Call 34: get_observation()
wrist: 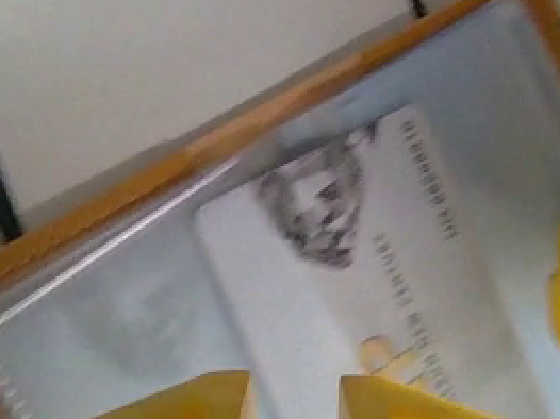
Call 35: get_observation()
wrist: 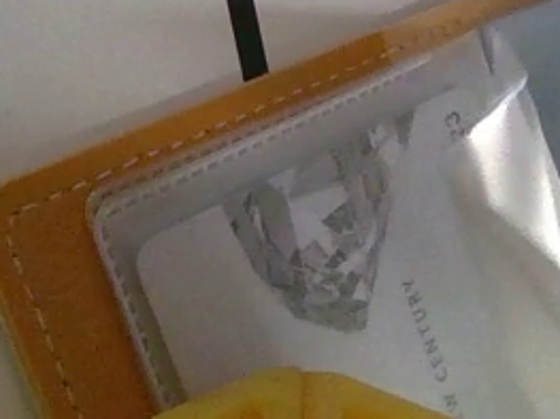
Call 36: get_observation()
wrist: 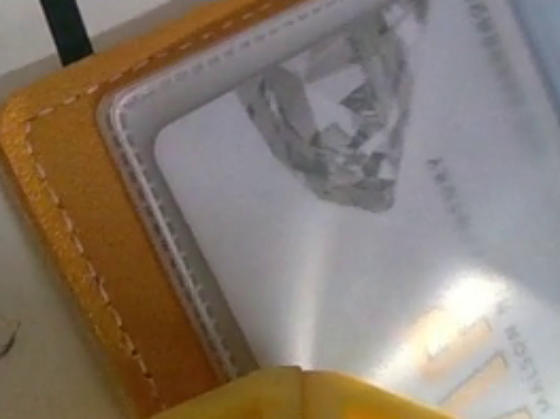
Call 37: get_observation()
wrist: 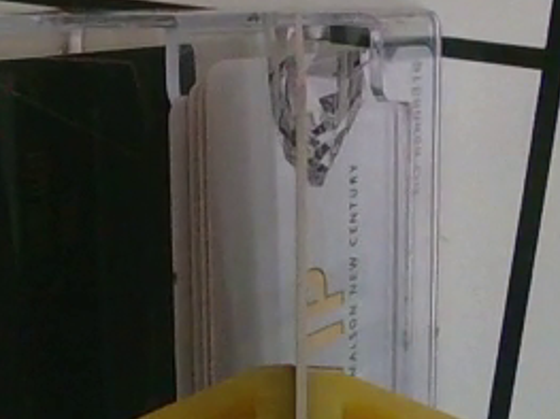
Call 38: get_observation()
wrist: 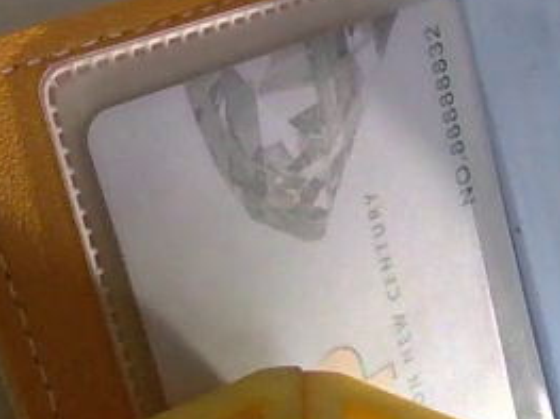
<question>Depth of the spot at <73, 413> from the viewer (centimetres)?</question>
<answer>Approximately 8.7 cm.</answer>
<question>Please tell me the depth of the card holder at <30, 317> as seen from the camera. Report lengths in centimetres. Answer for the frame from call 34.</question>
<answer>The card holder at <30, 317> sits about 13.1 cm away.</answer>
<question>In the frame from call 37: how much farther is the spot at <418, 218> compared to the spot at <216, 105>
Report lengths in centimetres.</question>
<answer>The spot at <418, 218> is 4.1 cm farther back.</answer>
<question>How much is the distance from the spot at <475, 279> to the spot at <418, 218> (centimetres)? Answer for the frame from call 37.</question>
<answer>Best guess: 1.8 cm.</answer>
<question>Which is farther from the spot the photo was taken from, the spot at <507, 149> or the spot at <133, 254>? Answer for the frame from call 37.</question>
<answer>The spot at <507, 149>, by depth.</answer>
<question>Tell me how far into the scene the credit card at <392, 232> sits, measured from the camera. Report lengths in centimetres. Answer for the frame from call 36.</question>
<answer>Roughly 10.4 cm from the viewpoint.</answer>
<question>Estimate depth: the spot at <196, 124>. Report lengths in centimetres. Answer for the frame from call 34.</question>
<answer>Around 15.5 cm.</answer>
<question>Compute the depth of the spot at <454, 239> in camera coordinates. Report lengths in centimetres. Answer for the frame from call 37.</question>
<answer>16.4 cm.</answer>
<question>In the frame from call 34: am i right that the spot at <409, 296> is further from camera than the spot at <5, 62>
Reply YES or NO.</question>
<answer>YES.</answer>
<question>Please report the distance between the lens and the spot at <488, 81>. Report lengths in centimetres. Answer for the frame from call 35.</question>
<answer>The depth is 11.9 cm.</answer>
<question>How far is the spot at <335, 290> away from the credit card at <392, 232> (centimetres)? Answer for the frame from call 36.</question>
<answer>That's roughly 1.1 cm.</answer>
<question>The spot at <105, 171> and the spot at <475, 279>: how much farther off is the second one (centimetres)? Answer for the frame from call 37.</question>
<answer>Roughly 4.7 cm.</answer>
